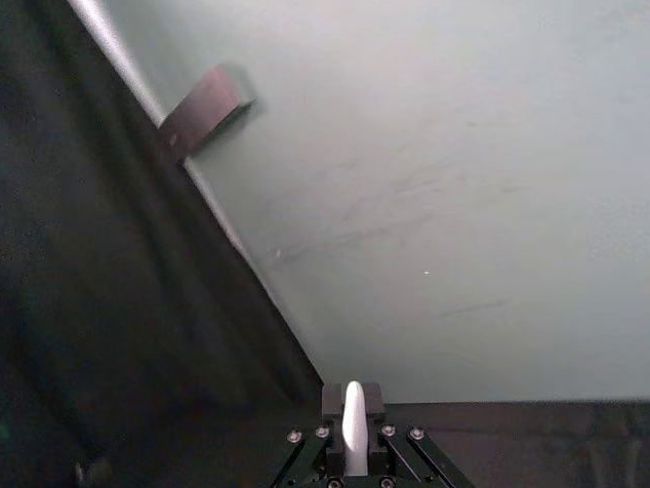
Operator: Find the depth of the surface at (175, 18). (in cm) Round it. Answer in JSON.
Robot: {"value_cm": 80}
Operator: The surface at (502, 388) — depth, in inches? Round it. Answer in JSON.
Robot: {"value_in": 30}
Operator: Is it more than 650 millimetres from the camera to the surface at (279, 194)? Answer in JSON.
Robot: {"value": true}
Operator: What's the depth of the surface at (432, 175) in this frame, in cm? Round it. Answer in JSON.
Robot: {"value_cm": 67}
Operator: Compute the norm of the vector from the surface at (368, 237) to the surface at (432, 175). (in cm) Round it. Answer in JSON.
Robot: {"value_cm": 18}
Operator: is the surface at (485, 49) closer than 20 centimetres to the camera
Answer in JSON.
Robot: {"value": false}
